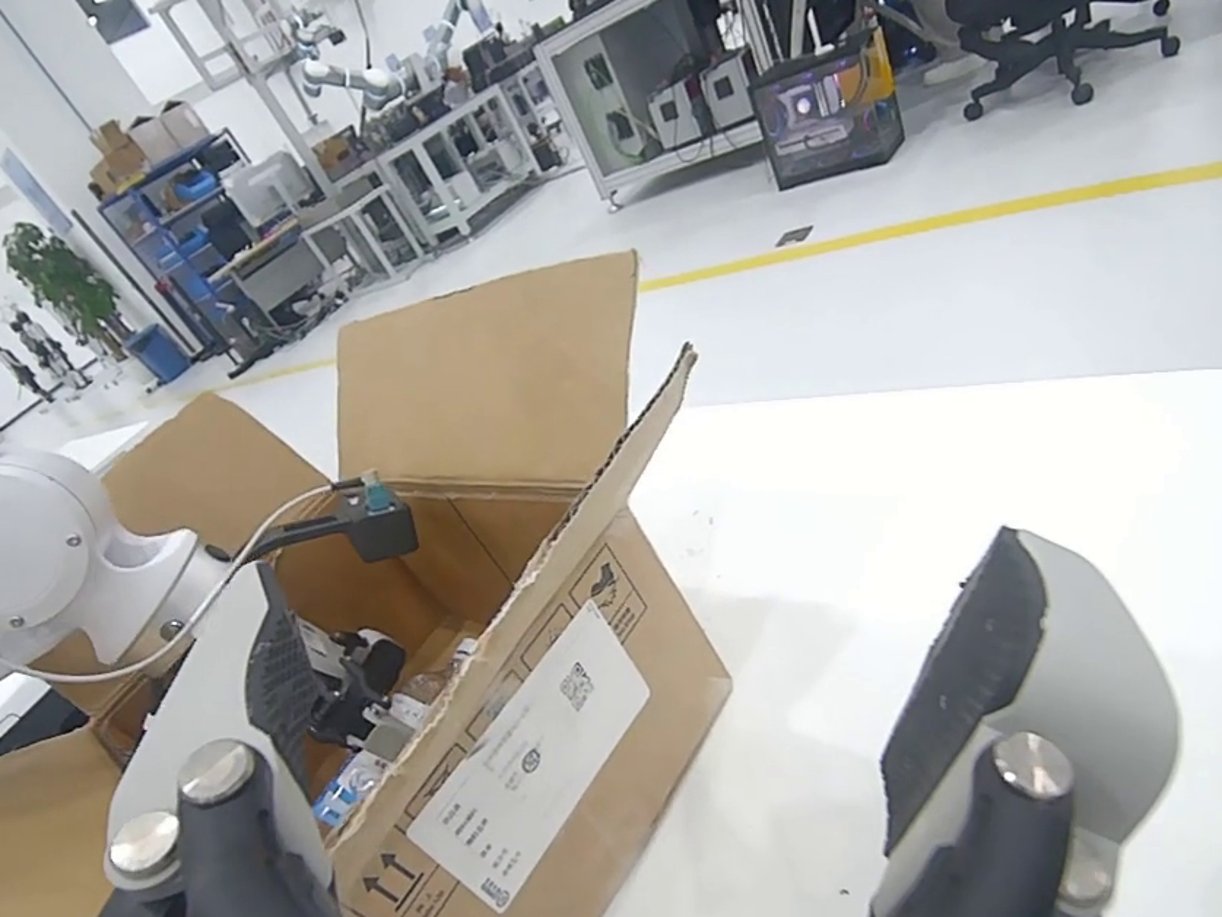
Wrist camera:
Operator: Which is nearer to the camera, would you say: the white label at (491, 821) or the box at (483, 403)?
Robot: the white label
Operator: need distance the white label at (491, 821) to the box at (483, 403)
Robot: about 243 mm
Operator: What would the white label at (491, 821) measure tip to tip?
Robot: about 124 mm
